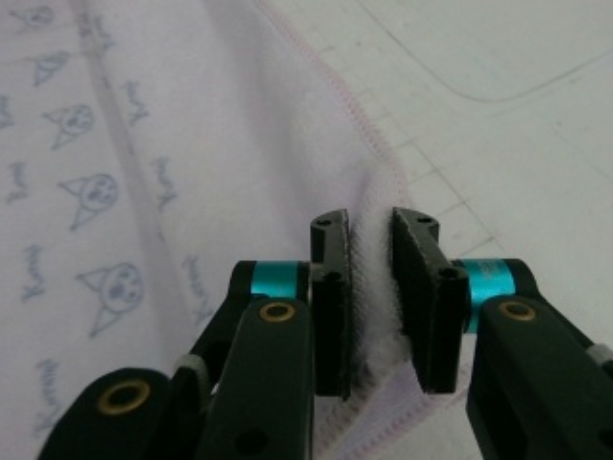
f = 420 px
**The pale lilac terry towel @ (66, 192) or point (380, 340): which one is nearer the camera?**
Point (380, 340), I think.

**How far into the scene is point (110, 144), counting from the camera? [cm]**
About 21.2 centimeters from the camera.

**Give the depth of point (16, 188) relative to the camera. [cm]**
20.6 centimeters, roughly.

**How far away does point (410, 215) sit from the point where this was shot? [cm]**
About 10.6 centimeters.

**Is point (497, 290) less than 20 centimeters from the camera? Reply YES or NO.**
YES

